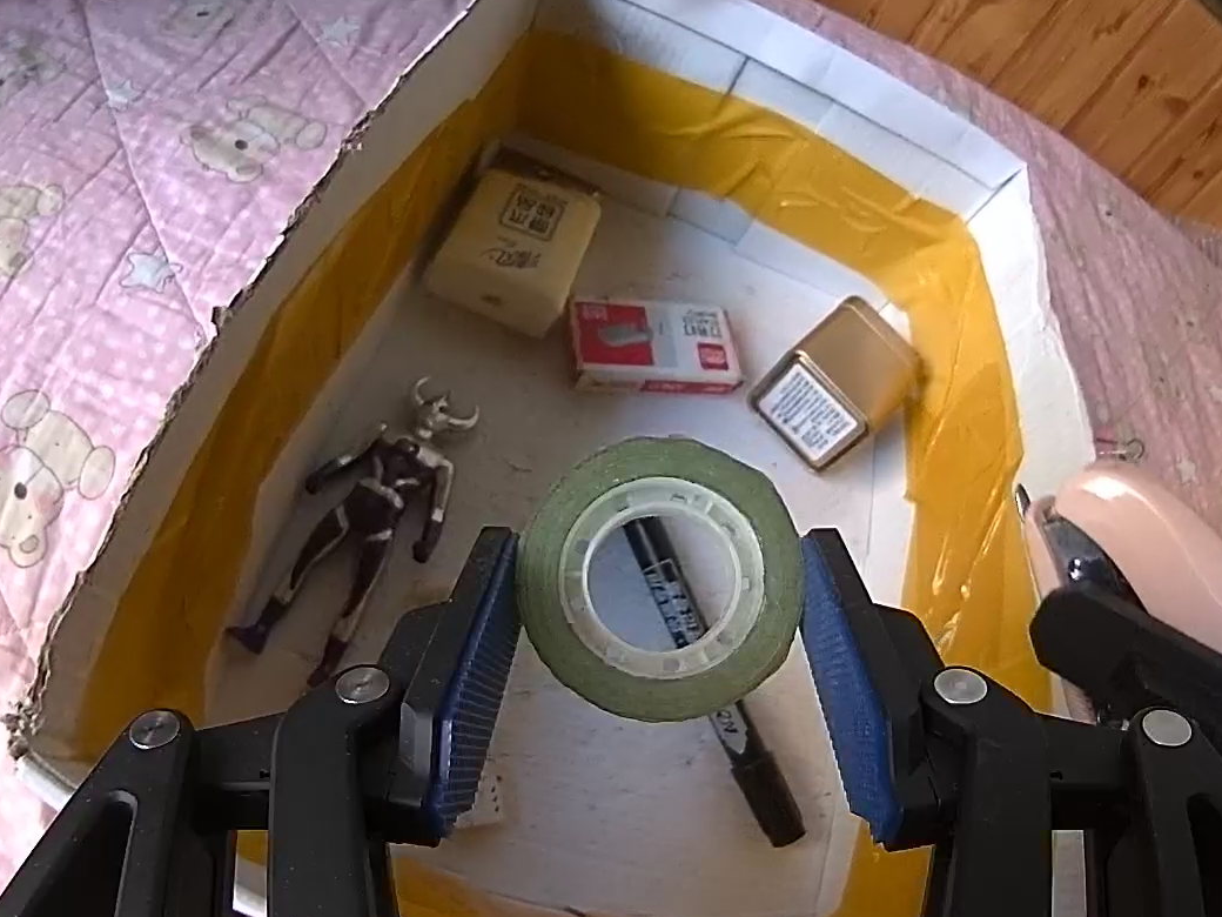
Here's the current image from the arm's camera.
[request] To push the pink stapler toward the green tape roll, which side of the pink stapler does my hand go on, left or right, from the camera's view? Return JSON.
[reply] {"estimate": "right"}
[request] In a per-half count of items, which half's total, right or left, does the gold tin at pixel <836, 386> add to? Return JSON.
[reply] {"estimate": "right"}
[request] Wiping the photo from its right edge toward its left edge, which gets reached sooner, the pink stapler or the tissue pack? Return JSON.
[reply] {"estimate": "the pink stapler"}
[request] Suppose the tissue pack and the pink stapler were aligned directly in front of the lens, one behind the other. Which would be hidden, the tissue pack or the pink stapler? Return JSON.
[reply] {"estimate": "the tissue pack"}
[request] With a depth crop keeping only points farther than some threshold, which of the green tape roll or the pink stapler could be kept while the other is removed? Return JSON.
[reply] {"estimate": "the green tape roll"}
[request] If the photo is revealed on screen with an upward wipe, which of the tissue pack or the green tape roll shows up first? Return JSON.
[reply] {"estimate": "the green tape roll"}
